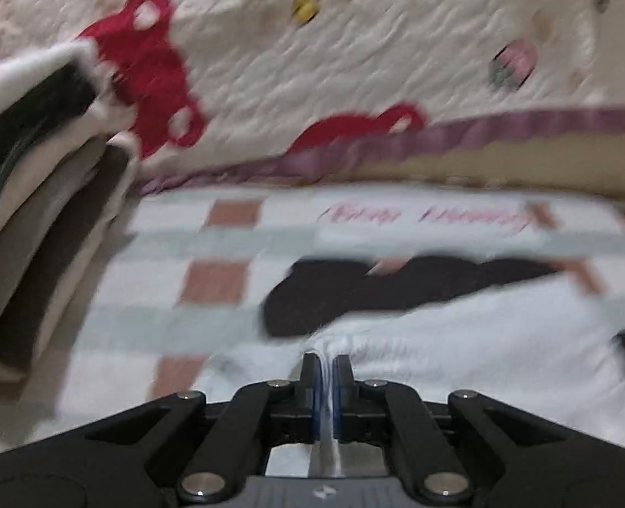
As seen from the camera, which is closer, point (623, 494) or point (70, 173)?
point (623, 494)

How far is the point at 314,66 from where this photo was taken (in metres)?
0.474

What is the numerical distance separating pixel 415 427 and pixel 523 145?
554mm

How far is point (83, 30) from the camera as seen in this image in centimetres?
43.0

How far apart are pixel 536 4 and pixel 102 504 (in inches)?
23.26

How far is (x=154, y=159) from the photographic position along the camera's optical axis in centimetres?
54.7

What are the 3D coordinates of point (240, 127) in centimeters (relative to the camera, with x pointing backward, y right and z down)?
(-52.2, -9.3, -16.5)

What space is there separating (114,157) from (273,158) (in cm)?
21.7

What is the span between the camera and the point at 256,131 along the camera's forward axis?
0.525 meters

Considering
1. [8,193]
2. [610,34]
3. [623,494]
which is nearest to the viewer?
[623,494]

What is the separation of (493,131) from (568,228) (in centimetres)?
16.4

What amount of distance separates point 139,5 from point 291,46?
20.1 cm

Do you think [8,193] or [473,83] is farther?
[473,83]

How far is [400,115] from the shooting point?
508 mm

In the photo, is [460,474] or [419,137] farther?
[419,137]

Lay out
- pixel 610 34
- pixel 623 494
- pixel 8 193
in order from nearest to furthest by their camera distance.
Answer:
pixel 623 494
pixel 8 193
pixel 610 34

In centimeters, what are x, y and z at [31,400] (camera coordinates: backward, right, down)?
(-30.1, -25.8, 12.9)

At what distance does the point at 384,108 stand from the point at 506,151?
187mm

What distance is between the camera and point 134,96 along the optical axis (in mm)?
490

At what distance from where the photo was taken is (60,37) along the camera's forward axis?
1.414 ft

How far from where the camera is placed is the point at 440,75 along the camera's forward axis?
473mm

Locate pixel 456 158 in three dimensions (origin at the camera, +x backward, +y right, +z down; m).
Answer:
(-0.542, 0.197, -0.133)

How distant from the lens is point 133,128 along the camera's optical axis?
51.9 centimetres
